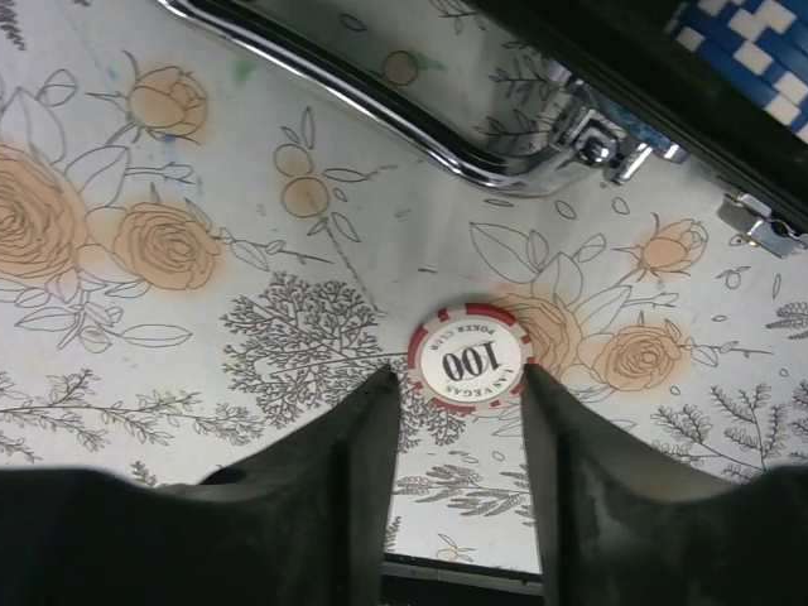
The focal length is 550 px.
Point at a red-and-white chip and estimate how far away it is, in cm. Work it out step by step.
Position in the image: (471, 346)
Edge pixels: (409, 369), (530, 345)
Size in the image = sqrt((530 - 409)^2 + (369 - 345)^2) = 123 px
Real size ≈ 3.9 cm
Distance from the camera = focal length * real size / size in the image = 550 * 3.9 / 123 = 17.4 cm
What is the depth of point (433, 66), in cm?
13.3
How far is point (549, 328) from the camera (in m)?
0.172
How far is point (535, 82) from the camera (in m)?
0.136
